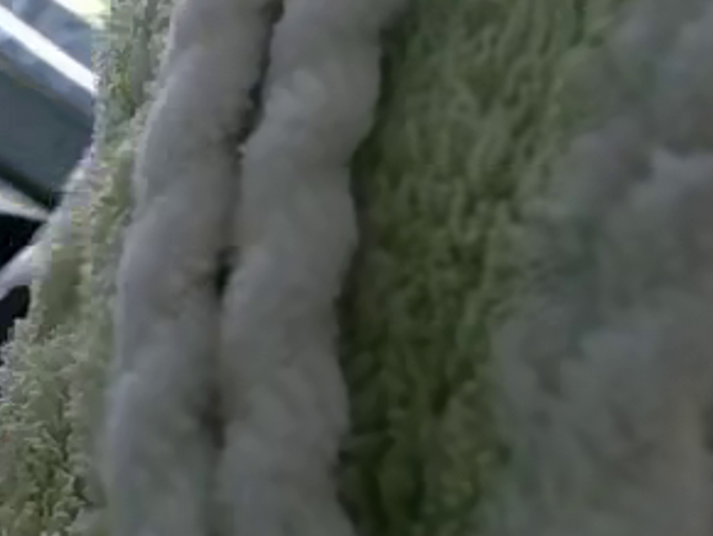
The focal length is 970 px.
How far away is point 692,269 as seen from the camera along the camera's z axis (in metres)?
0.055

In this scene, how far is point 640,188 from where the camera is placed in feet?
0.185

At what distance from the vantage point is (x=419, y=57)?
2.46 inches

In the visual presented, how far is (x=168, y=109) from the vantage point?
0.063m

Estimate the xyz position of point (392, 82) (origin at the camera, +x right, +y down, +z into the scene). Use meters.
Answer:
(0.002, -0.012, 0.063)

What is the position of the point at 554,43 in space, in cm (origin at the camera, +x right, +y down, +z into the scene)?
(1.2, -1.3, 6.0)

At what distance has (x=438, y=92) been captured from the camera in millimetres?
61

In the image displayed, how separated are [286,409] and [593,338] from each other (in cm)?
1.8

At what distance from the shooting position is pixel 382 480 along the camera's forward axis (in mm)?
61

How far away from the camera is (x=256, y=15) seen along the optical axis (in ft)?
0.209

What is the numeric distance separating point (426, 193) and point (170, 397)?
0.066ft

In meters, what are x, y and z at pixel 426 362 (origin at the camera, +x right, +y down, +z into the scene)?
(0.004, 0.006, 0.060)

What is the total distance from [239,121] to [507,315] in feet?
0.068

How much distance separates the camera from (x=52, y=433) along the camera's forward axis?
0.328ft

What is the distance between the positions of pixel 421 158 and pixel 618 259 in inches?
0.52

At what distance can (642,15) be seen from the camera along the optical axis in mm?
58
